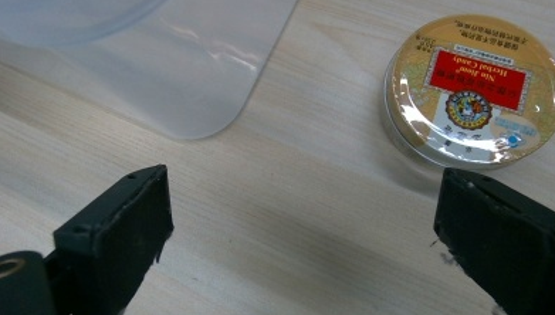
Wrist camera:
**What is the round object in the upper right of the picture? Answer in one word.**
Tin

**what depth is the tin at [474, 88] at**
0.131 metres.

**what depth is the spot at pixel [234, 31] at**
0.174 metres.

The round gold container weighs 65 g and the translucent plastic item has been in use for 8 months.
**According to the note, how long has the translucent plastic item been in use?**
The translucent plastic item has been in use for 8 months.

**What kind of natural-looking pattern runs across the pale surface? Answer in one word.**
Woodgrain

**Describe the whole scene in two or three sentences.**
A round gold container with a red label sits at the upper right of a pale wooden surface. A translucent plastic item with a rounded corner is at the upper left. Two dark gripper fingers reach in from the lower left and lower right, with nothing held between them.

